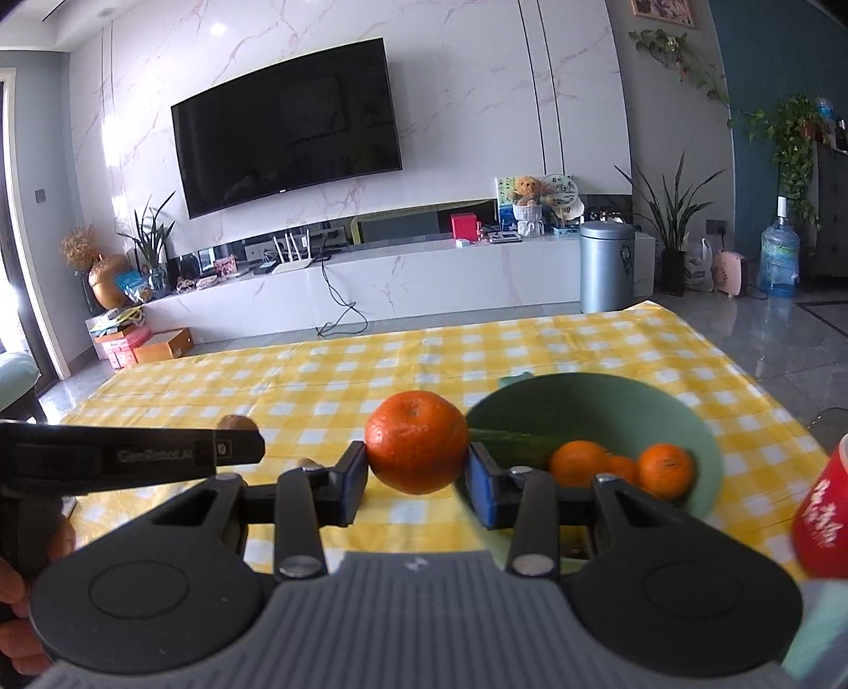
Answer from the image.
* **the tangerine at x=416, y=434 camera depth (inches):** 5.0
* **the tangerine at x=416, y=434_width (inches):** 1.4
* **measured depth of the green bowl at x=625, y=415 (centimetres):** 31.1
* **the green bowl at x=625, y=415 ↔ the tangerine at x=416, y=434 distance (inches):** 10.2
